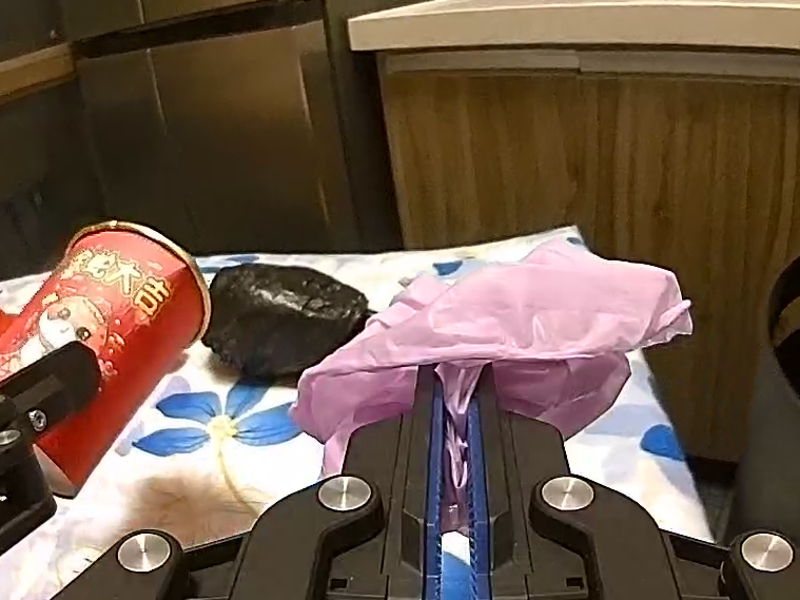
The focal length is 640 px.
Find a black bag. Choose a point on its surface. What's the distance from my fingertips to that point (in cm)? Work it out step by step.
Where the fingertips would meet: pixel (457, 388), depth ≈ 12.9 cm
Black bag: pixel (281, 318), depth ≈ 32.8 cm
Forward = object depth - fingertip depth = 32.8 - 12.9 = 19.9 cm
Right of the fingertips ≈ -9.1 cm
Down from the fingertips ≈ 2.0 cm
Straight-line distance = sqrt(forward^2 + right^2 + down^2) = sqrt(19.9^2 + (-9.1)^2 + 2.0^2) = 22.0 cm
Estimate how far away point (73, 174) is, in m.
1.283
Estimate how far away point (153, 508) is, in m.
0.255
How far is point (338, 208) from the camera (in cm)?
95.8
